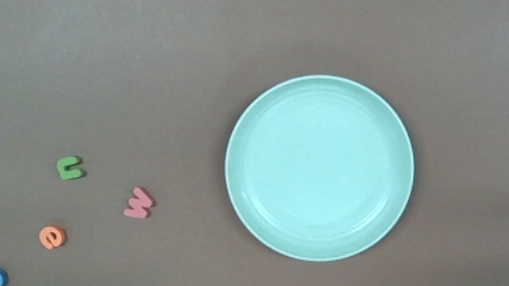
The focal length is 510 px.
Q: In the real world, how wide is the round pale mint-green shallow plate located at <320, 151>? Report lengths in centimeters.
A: My estimate is 19.8cm.
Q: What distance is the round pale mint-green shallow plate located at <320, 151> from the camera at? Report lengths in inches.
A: Its depth is about 21.7in.
